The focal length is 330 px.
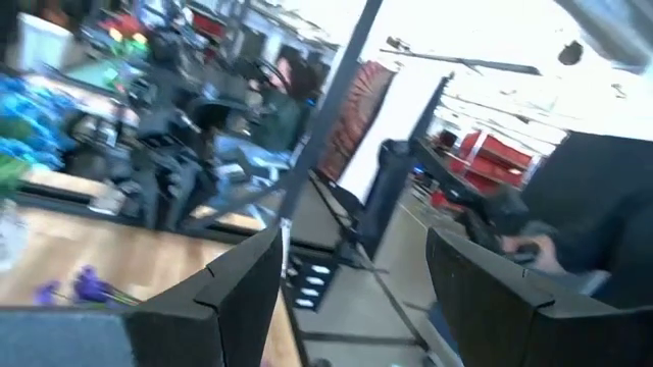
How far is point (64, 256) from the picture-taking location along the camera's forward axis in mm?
619

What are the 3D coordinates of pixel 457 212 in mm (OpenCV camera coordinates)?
(285, 58, 729)

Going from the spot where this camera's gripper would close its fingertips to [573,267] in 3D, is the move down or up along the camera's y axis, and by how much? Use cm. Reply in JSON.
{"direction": "down", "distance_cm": 16.2}

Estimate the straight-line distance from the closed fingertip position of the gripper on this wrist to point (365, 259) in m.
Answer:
2.896

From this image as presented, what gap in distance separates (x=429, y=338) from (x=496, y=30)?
3.886m

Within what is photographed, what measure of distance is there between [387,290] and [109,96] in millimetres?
2248

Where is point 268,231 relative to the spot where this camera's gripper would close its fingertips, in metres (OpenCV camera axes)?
(-0.028, -0.005, -0.011)

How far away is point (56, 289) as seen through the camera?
54.7 centimetres

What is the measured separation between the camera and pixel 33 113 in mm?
461

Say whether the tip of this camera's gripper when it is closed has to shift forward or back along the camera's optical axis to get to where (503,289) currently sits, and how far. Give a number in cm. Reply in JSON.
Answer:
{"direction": "back", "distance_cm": 4.2}

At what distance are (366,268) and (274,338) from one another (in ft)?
7.434

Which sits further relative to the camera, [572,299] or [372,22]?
[372,22]

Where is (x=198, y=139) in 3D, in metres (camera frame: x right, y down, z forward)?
(-0.167, -0.060, 0.423)

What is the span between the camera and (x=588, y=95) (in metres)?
3.838

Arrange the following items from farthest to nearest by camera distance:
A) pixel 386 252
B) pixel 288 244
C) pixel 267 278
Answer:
pixel 386 252 > pixel 288 244 > pixel 267 278

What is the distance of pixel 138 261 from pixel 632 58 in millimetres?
4498

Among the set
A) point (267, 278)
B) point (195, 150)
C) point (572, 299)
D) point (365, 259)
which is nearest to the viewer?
point (572, 299)

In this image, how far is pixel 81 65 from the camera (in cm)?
187.0

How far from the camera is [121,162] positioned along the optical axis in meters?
0.416

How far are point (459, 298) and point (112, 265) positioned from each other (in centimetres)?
73.7

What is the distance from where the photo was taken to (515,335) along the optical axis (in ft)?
0.210

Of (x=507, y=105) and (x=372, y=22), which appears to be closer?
(x=372, y=22)

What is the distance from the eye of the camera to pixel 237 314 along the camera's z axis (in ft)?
0.215

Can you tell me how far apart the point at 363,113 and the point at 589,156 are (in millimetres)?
2087

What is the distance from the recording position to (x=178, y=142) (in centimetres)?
40.5

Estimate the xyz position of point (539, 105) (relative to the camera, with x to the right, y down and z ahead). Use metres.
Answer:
(2.733, -1.049, 4.252)

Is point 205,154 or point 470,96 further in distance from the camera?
point 470,96
